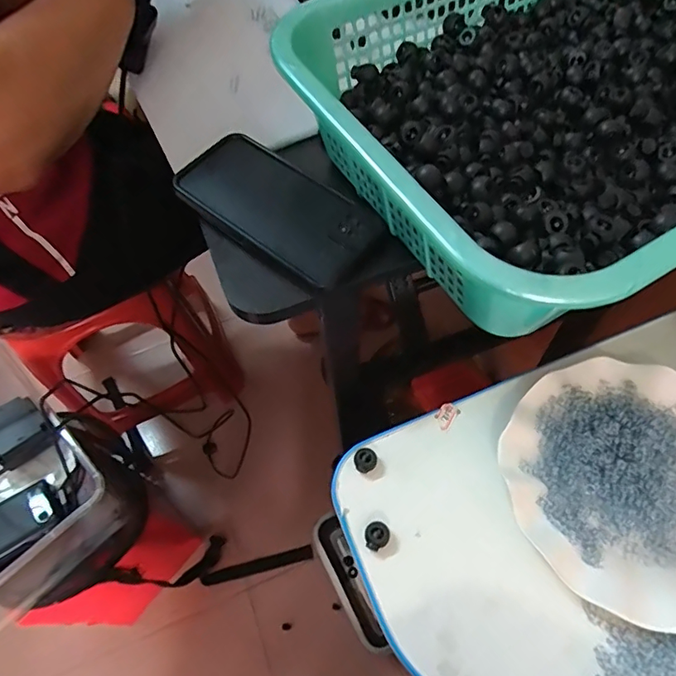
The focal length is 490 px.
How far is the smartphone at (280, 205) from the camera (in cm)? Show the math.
Edge pixels: (191, 161), (359, 266)
Real span across the view ~ 15.3 cm
Span in pixels = sqrt((359 - 191)**2 + (266 - 161)**2) = 198 px
Depth = focal length * real span / span in pixels = 490 * 15.3 / 198 = 37.9 cm
